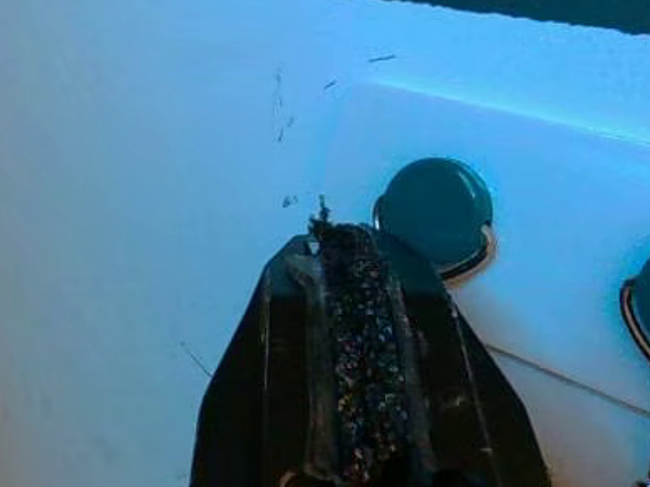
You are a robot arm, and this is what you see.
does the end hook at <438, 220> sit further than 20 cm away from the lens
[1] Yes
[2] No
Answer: 2
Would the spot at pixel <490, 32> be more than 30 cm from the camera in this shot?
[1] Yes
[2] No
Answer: 2
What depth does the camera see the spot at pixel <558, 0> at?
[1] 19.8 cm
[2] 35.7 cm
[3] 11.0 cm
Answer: 3
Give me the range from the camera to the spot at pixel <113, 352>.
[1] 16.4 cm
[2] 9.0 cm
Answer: 1
